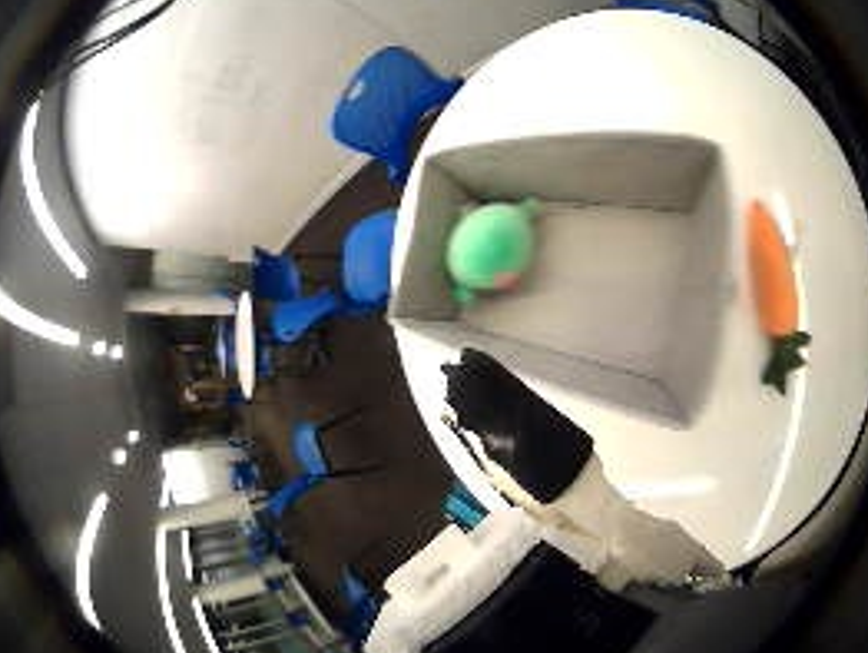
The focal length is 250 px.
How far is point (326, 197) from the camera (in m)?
2.710
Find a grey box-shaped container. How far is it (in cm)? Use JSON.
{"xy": [611, 316], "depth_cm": 28.4}
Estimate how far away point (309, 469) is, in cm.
171.3
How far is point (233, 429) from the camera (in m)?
5.032
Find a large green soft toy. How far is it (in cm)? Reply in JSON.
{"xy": [491, 243], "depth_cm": 29.9}
